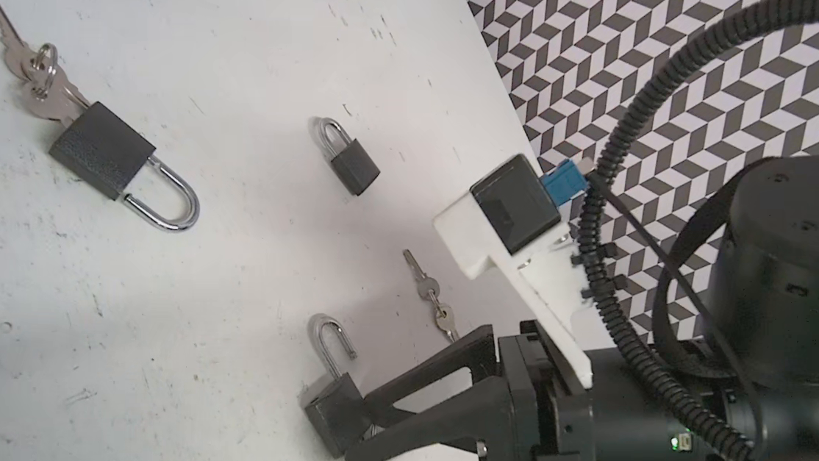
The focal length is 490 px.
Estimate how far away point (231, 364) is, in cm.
22.4
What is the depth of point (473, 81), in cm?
59.0
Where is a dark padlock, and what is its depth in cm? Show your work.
Location: (348, 159)
Edges: (319, 120), (368, 186)
Span in the image = √((368 - 319)² + (186 - 120)²) = 82 px
True span ≈ 5.5 cm
Distance = focal length · true span / span in the image = 490 · 5.5 / 82 = 32.9 cm
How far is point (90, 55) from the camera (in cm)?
22.9
